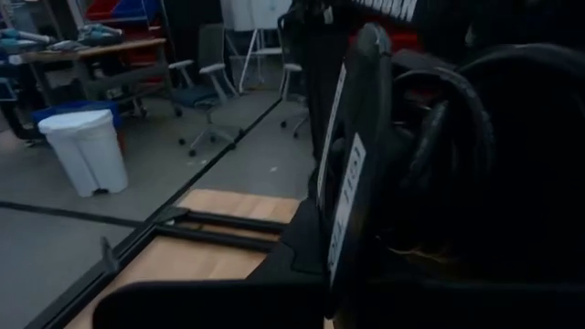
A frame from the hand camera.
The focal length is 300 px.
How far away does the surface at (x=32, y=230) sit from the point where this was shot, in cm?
It's 196.3 cm away.
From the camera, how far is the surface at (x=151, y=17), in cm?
Somewhere near 398.9 cm.
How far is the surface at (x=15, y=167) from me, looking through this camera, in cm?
It's about 284.4 cm away.
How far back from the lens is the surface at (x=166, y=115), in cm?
It's 405.9 cm away.
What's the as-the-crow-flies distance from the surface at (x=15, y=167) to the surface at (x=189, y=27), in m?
My estimate is 2.504 m.
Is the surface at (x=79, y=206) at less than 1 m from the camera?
no
